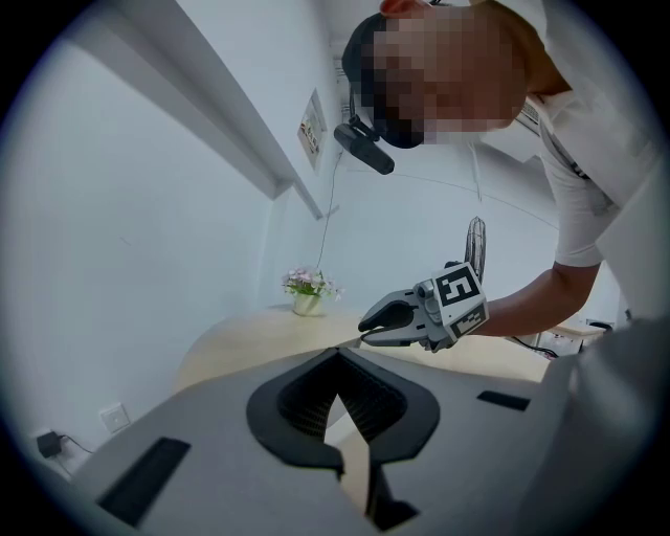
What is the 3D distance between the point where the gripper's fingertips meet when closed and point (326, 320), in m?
0.422

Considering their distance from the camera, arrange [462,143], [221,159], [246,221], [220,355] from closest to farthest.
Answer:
[220,355], [221,159], [246,221], [462,143]

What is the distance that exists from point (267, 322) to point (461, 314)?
450mm

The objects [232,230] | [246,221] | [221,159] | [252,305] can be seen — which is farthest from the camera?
[252,305]

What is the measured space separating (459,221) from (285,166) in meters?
1.806

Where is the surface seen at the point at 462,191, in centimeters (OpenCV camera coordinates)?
(150.7, -90.2, 147.6)

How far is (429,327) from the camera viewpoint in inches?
7.78

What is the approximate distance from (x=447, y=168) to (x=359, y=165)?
109.7cm

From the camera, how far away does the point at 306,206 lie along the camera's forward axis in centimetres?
127.9

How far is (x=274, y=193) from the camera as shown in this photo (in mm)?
915

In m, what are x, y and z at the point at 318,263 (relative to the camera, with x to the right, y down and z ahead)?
(-0.168, -0.033, 1.574)

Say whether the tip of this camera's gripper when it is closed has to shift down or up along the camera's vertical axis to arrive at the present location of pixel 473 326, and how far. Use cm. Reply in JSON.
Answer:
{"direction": "down", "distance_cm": 2.9}

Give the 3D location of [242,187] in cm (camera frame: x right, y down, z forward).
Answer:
(-45.7, -38.7, 66.3)

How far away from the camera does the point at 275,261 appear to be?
0.919 metres

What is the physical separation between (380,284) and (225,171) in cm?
146.7

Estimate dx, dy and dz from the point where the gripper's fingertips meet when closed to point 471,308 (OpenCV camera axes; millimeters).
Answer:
(157, -3, 44)

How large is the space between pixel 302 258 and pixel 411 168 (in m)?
1.588

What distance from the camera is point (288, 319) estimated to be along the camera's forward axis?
48.1 cm

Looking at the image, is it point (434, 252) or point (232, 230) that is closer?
point (232, 230)

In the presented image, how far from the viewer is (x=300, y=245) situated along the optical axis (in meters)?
1.281

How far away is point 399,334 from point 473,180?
238.1cm

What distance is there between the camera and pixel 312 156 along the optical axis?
3.739ft

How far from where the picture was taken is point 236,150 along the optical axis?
1.809 ft

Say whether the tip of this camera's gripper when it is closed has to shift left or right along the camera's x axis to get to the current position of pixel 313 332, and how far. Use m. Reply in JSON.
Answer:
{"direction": "left", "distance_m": 0.065}

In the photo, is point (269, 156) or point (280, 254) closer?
point (269, 156)

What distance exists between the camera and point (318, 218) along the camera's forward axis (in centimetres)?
159.6

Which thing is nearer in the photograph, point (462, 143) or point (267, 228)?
point (267, 228)
